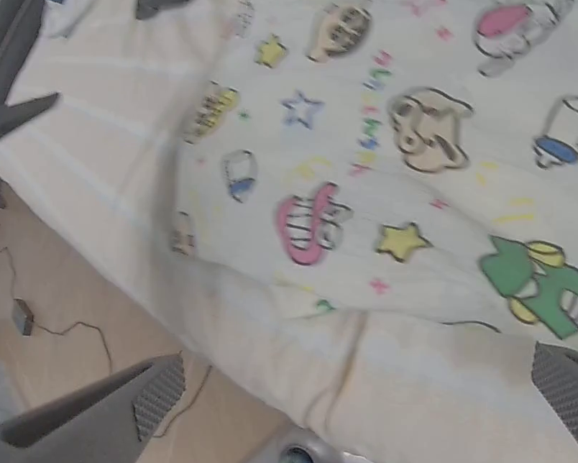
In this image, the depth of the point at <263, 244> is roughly 21.3 cm.
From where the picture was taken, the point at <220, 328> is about 26.8 cm away.
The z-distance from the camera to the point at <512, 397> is 15.3 cm.
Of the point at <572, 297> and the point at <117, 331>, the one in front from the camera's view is the point at <572, 297>.
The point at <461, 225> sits 15.8 cm from the camera.
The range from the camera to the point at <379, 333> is 19.6 cm.
